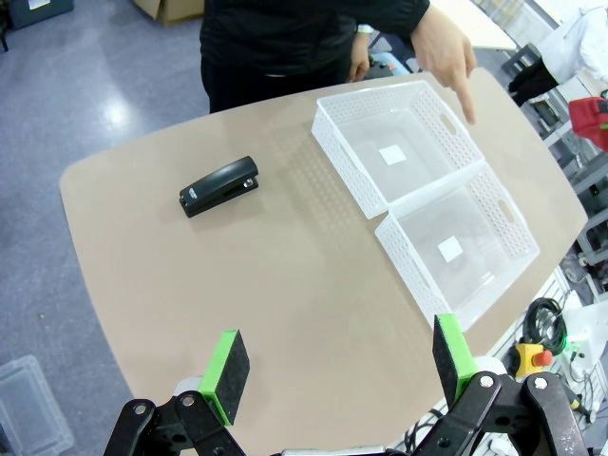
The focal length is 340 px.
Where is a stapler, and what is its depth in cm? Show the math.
Location: (219, 186)
Edge pixels: (180, 204), (256, 169)
Size in pixels = √((256 − 180)² + (204 − 169)²) = 84 px
Actual size ≈ 11.7 cm
Distance from the camera = focal length × actual size ÷ size in pixels = 340 × 11.7 ÷ 84 = 47.4 cm
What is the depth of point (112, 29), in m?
1.727
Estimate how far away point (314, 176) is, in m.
0.568
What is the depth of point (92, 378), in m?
1.045
